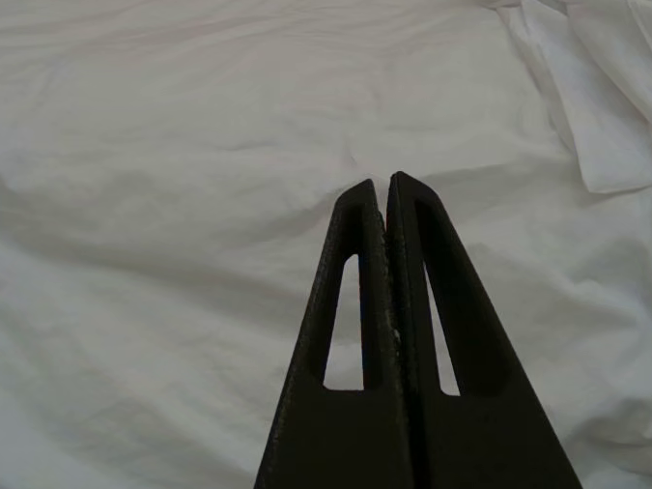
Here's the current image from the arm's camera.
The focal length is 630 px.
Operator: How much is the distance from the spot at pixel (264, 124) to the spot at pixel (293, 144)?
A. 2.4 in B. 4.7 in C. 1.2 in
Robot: C. 1.2 in
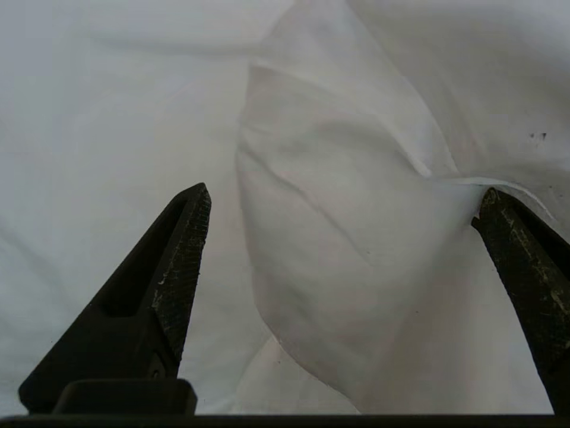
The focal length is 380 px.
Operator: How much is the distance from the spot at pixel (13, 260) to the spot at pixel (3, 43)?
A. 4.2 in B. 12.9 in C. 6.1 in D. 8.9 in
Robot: A. 4.2 in
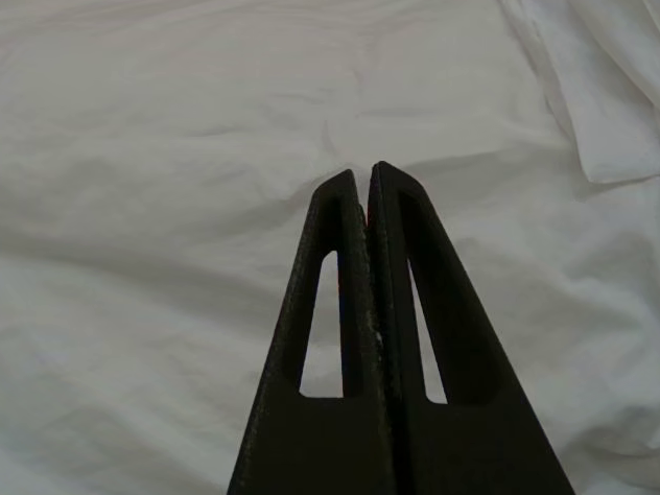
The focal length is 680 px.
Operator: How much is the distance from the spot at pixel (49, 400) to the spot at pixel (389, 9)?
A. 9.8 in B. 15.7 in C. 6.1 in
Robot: B. 15.7 in
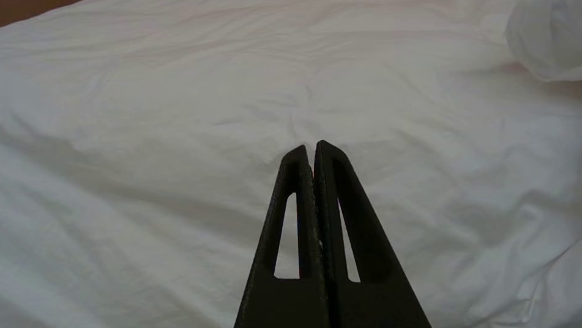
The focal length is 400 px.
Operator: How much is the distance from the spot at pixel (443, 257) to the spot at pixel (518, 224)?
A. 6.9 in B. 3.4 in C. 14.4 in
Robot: B. 3.4 in
